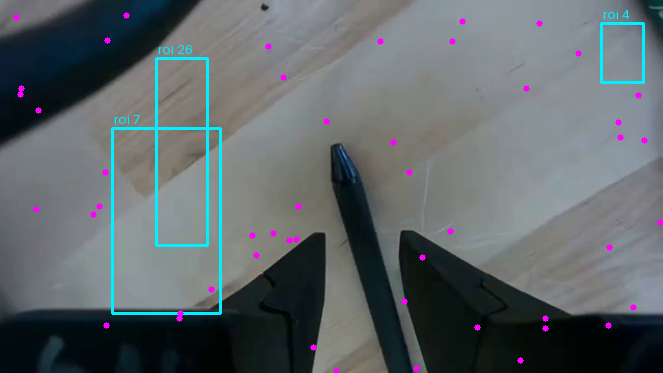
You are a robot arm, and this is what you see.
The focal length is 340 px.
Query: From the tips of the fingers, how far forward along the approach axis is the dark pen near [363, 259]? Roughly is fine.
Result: Approximately 7 mm.
